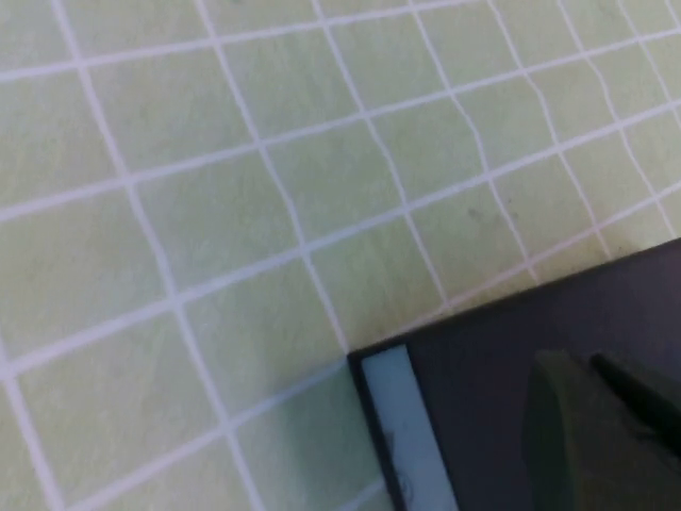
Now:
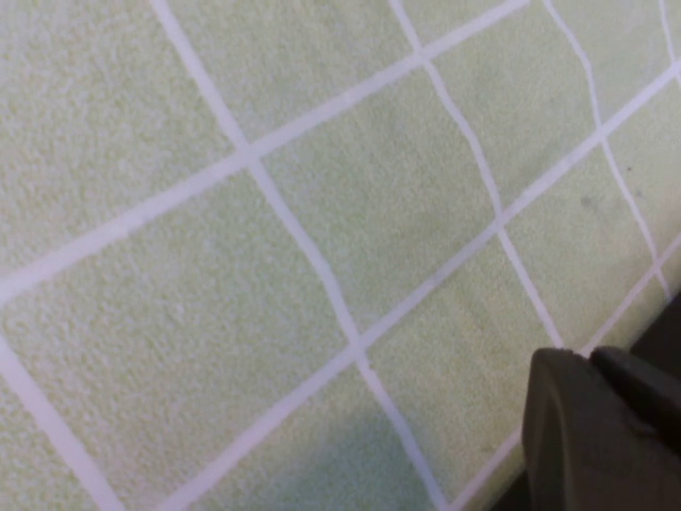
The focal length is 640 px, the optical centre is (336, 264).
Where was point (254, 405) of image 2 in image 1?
[243, 260]
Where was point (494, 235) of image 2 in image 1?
[400, 214]
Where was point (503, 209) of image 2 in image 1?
[408, 202]
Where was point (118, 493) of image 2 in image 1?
[171, 277]
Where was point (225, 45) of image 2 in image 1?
[252, 96]
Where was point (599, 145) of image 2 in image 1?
[486, 182]
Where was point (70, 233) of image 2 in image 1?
[168, 162]
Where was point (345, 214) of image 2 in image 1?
[305, 183]
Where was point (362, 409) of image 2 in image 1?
[302, 281]
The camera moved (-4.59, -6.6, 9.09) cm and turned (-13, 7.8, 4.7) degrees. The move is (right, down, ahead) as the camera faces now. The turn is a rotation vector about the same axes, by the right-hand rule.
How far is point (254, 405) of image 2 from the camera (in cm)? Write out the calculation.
Match in image 1: (243, 260)
Lens distortion: small
With the camera's turn undone = (243, 260) rotated by (13, -7.8, -4.7) degrees = (141, 122)
Disparity in y = 122 - 405 = -283 px
Pixels from centre = 122 - 264 = -142 px
Depth = (focal length × move down - pixels from centre × move ahead) / disparity = (640 × (-6.6) - (-142) × 9.09) / (-283) = (-4224 - (-1290.78)) / (-283) = -2933.22 / (-283) = 10.4 cm
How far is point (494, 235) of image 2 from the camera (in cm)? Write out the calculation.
Match in image 1: (400, 214)
Lens distortion: small
With the camera's turn undone = (400, 214) rotated by (13, -7.8, -4.7) degrees = (303, 61)
Disparity in x = 303 - 494 = -191 px
Pixels from centre = 303 - 336 = -33 px
Depth = (focal length × move right - pixels from centre × move ahead) / disparity = (640 × (-4.59) - (-33) × 9.09) / (-191) = (-2937.6 - (-299.97)) / (-191) = -2637.63 / (-191) = 13.8 cm
